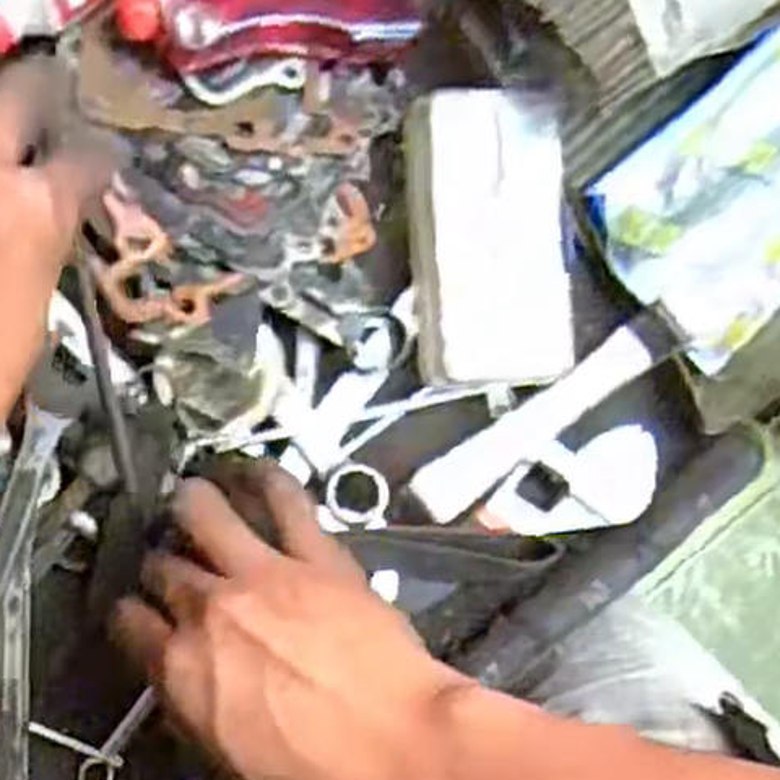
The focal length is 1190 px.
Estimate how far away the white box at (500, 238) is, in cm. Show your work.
Endpoints: (479, 88), (496, 386)
Physical size ≈ 12.9 cm
Size in pixels = √((496 − 479)² + (386 − 88)²) = 298 px
Distance = focal length × physical size / size in pixels = 1190 × 12.9 / 298 = 51.5 cm
